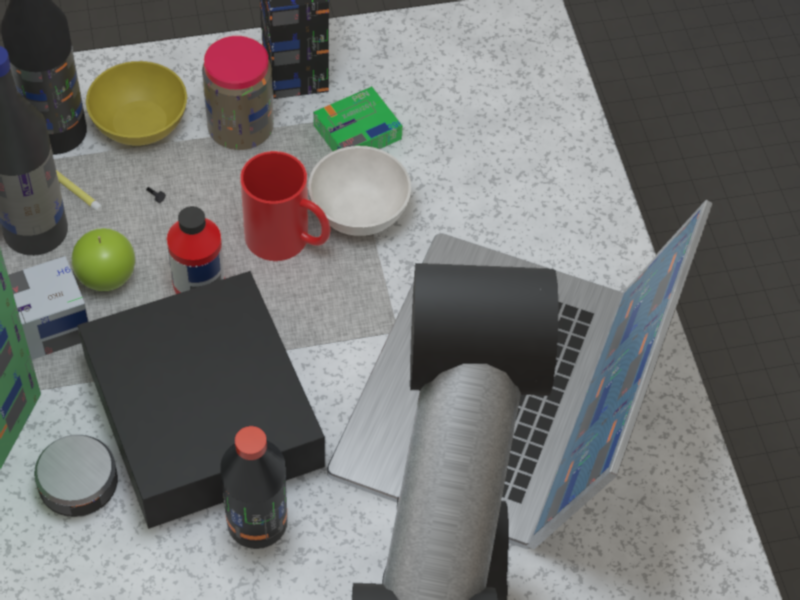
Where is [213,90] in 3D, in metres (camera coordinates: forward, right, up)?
(1.966, -0.219, 0.246)

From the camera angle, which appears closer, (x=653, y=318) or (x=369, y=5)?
(x=653, y=318)

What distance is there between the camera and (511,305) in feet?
4.054

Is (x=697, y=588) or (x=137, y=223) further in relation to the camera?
(x=137, y=223)

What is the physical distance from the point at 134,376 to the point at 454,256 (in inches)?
16.15

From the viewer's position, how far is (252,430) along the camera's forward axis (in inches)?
64.28

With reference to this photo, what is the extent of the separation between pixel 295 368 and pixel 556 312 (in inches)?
27.12

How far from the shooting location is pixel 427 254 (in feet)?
6.430

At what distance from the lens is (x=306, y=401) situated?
5.832ft

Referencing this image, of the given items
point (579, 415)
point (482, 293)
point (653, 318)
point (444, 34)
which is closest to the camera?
point (482, 293)

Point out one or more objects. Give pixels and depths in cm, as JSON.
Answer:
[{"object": "bottle", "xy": [194, 250], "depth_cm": 184.6}, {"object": "pen", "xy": [79, 192], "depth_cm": 199.5}]

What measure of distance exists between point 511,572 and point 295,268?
0.451 metres

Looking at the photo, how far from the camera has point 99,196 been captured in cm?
200.4

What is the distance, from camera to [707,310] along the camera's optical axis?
8.813ft

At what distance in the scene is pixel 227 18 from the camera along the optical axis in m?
3.007

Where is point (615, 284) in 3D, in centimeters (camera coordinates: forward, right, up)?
(196.0, 25.3, 1.8)

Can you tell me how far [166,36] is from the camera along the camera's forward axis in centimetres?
297.7

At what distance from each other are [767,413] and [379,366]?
0.930 m
